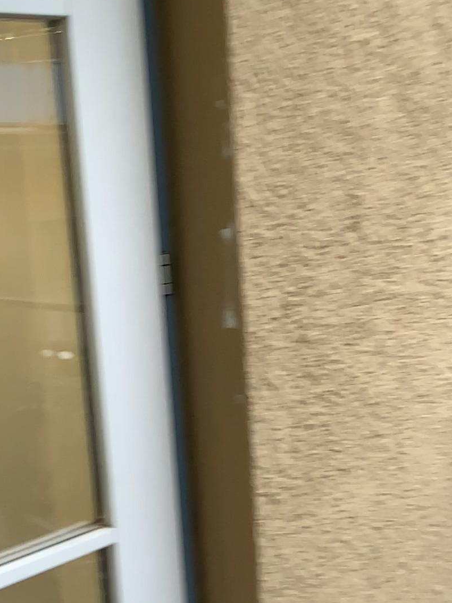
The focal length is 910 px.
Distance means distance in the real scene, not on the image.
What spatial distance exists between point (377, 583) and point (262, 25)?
39.0 inches

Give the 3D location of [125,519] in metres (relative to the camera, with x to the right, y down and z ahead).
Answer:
(-0.16, 0.34, 1.41)

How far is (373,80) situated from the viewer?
151cm

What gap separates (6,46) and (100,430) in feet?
3.01

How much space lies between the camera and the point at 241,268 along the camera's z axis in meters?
1.35

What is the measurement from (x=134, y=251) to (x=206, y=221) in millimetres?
122

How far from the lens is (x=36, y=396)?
6.71 feet

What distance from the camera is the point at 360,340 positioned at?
1.54 m

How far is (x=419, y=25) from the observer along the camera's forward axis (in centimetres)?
158

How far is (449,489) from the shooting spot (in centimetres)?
177

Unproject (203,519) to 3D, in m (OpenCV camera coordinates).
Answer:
(-0.04, 0.36, 1.49)

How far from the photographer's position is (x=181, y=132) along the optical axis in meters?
1.37

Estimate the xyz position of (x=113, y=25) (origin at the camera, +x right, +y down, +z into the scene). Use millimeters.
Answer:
(-165, -404, 1323)

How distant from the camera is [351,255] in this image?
1.51 m

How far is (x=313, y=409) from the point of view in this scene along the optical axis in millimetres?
1477
